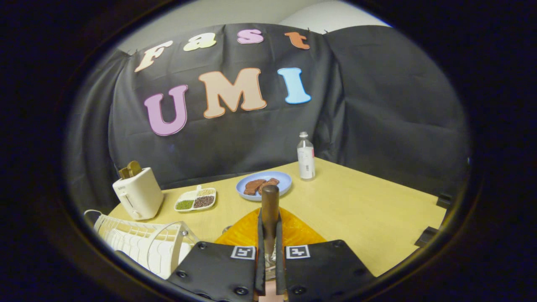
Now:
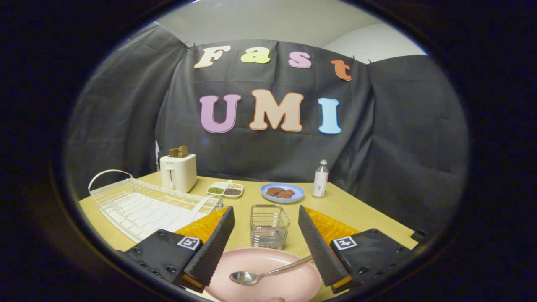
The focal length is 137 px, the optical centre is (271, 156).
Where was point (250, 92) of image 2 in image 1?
[197, 79]
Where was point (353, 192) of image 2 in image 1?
[341, 162]
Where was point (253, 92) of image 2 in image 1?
[200, 77]
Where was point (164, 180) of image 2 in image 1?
[127, 208]
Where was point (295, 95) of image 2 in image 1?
[250, 70]
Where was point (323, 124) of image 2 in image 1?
[289, 94]
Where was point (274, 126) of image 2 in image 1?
[233, 109]
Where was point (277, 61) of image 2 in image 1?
[224, 42]
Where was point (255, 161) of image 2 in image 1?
[223, 154]
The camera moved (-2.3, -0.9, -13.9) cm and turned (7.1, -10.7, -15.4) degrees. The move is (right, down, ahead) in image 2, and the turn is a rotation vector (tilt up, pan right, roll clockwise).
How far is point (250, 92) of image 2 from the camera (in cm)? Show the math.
Match in image 1: (197, 79)
Lens distortion: too large to triangulate
Depth by eye ≈ 81.1 cm
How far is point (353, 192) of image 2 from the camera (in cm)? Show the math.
Match in image 1: (341, 162)
Lens distortion: too large to triangulate
Depth by eye ≈ 94.4 cm
